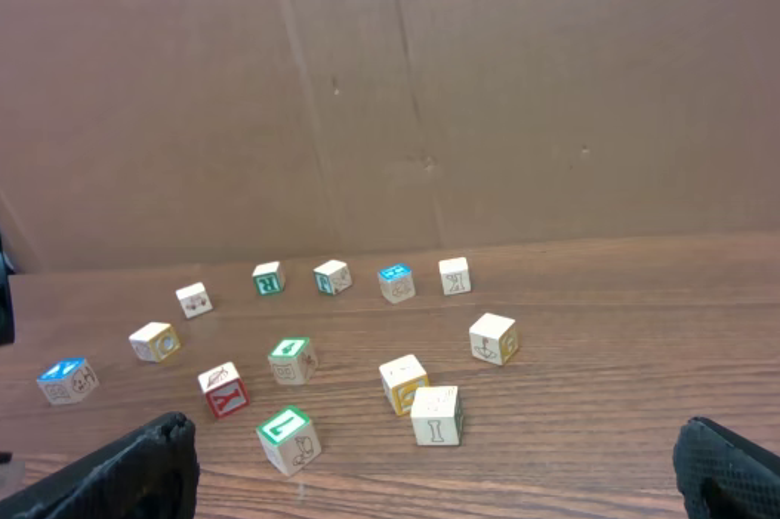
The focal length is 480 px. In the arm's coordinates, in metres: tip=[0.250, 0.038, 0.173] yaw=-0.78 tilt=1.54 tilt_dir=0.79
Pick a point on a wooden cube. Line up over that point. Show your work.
Wooden cube: at (289, 438)
Going straight down, the gripper lands: below the picture
Gap right in the picture ≈ -0.135 m
Gap up in the picture ≈ 0.172 m
Picture right, in the arm's axes = (cos(yaw), sin(yaw)) = (cos(-0.78), sin(-0.78)) = (0.711, -0.703)
Picture up, in the arm's axes = (-sin(yaw), cos(yaw)) = (0.703, 0.711)
Move = gap right * picture right + gap up * picture up = -0.135 * (0.711, -0.703) + 0.172 * (0.703, 0.711) = (0.025, 0.217) m
Target = tip + move = (0.250, 0.038) + (0.025, 0.217) = (0.275, 0.255) m
Distance to move = sqrt(0.025^2 + 0.217^2) = 0.218 m
Lined up already (within 0.02 m)? 0.218 >= 0.02, so no
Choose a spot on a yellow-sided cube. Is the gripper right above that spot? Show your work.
Yellow-sided cube: at (403, 371)
Going straight down, the gripper lands: below the picture
Gap right in the picture ≈ -0.060 m
Gap up in the picture ≈ 0.229 m
Picture right, in the arm's axes = (cos(yaw), sin(yaw)) = (cos(-0.78), sin(-0.78)) = (0.711, -0.703)
Picture up, in the arm's axes = (-sin(yaw), cos(yaw)) = (0.703, 0.711)
Move = gap right * picture right + gap up * picture up = -0.060 * (0.711, -0.703) + 0.229 * (0.703, 0.711) = (0.118, 0.205) m
Target = tip + move = (0.250, 0.038) + (0.118, 0.205) = (0.368, 0.243) m
Distance to move = sqrt(0.118^2 + 0.205^2) = 0.237 m
Lined up (within 0.02 m)? 0.237 >= 0.02, so no
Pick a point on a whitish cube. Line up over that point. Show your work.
Whitish cube: at (496, 342)
Going straight down, the gripper lands: below the picture
Gap right in the picture ≈ 0.014 m
Gap up in the picture ≈ 0.260 m
Picture right, in the arm's axes = (cos(yaw), sin(yaw)) = (cos(-0.78), sin(-0.78)) = (0.711, -0.703)
Picture up, in the arm's axes = (-sin(yaw), cos(yaw)) = (0.703, 0.711)
Move = gap right * picture right + gap up * picture up = 0.014 * (0.711, -0.703) + 0.260 * (0.703, 0.711) = (0.193, 0.175) m
Target = tip + move = (0.250, 0.038) + (0.193, 0.175) = (0.443, 0.213) m
Distance to move = sqrt(0.193^2 + 0.175^2) = 0.261 m
Lined up already (within 0.02 m)? 0.261 >= 0.02, so no
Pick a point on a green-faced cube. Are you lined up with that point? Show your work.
Green-faced cube: at (292, 360)
Going straight down, the gripper lands: below the picture
Gap right in the picture ≈ -0.163 m
Gap up in the picture ≈ 0.267 m
Picture right, in the arm's axes = (cos(yaw), sin(yaw)) = (cos(-0.78), sin(-0.78)) = (0.711, -0.703)
Picture up, in the arm's axes = (-sin(yaw), cos(yaw)) = (0.703, 0.711)
Move = gap right * picture right + gap up * picture up = -0.163 * (0.711, -0.703) + 0.267 * (0.703, 0.711) = (0.072, 0.304) m
Target = tip + move = (0.250, 0.038) + (0.072, 0.304) = (0.322, 0.342) m
Distance to move = sqrt(0.072^2 + 0.304^2) = 0.312 m
Lined up (within 0.02 m)? 0.312 >= 0.02, so no
